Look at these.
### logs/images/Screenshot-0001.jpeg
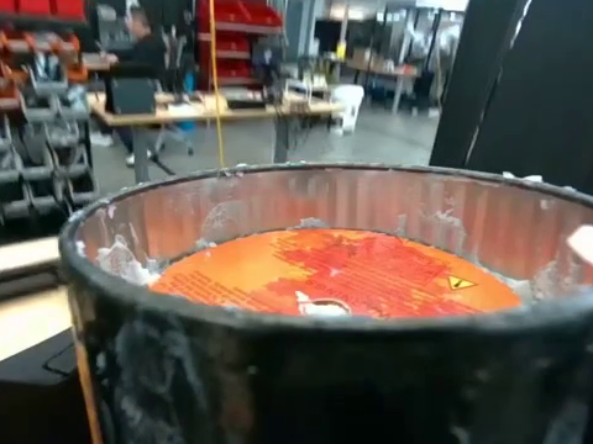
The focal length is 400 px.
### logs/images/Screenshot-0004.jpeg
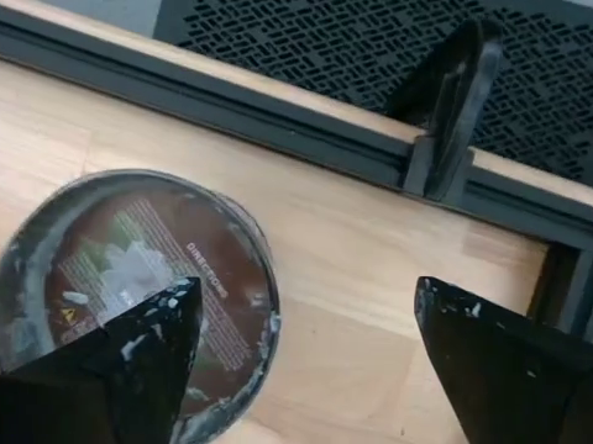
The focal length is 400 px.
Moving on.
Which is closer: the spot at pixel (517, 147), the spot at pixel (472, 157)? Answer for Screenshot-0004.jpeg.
The spot at pixel (472, 157)
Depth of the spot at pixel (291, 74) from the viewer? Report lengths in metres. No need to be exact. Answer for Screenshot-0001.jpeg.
3.5 m
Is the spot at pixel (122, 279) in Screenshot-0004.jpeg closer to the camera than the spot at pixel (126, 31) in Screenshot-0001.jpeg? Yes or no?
Yes
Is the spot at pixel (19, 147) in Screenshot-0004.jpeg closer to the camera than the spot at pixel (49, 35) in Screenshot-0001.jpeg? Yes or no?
Yes
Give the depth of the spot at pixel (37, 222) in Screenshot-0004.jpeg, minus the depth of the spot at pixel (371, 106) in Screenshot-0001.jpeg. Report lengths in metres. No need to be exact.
-5.2 m
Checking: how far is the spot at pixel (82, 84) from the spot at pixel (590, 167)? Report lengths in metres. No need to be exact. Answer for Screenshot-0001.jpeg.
2.4 m
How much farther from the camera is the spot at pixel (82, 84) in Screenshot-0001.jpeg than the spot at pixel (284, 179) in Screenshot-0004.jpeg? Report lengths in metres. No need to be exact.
1.9 m
